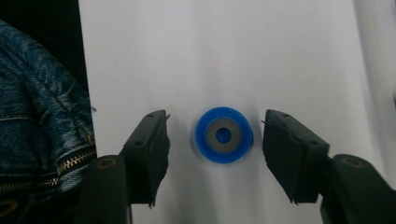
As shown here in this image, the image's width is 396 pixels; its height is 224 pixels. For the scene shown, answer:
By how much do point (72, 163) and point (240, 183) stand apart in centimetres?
11.7

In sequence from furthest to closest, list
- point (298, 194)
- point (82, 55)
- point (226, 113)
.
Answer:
point (82, 55), point (226, 113), point (298, 194)

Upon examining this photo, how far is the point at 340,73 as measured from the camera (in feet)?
0.368

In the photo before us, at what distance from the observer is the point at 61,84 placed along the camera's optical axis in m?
0.169

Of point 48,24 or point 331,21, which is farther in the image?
point 48,24

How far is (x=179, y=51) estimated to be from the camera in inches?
4.52

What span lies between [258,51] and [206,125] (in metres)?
0.051

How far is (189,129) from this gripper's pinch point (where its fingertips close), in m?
0.014

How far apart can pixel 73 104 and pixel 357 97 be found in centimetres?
19.8

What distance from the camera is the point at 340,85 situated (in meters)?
0.112

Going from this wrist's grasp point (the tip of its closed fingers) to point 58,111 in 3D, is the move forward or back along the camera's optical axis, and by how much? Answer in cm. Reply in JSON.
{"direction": "forward", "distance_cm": 4.4}

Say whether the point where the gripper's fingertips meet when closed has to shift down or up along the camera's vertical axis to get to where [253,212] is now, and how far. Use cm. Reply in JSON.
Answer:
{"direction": "down", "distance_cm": 4.9}

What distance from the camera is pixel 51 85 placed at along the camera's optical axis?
166 millimetres

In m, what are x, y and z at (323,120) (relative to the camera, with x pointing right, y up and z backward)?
(0.070, -0.005, -0.112)

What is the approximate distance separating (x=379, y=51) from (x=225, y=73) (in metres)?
0.086

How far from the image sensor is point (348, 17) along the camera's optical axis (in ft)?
0.370

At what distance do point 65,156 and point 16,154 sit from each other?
31 millimetres

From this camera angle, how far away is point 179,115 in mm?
114

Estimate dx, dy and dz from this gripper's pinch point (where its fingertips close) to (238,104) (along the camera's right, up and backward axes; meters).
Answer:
(0.014, 0.010, -0.001)

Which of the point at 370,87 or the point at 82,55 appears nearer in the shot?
the point at 370,87

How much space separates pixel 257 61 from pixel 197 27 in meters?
0.039

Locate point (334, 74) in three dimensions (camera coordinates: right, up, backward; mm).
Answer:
(76, 21, -112)

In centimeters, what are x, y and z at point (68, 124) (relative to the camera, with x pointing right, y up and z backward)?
(-9.8, -1.0, -15.4)

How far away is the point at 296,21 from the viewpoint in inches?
4.47

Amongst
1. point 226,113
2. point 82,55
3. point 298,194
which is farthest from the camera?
point 82,55

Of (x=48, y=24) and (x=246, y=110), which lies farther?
(x=48, y=24)

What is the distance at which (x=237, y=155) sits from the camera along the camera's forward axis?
0.345 ft
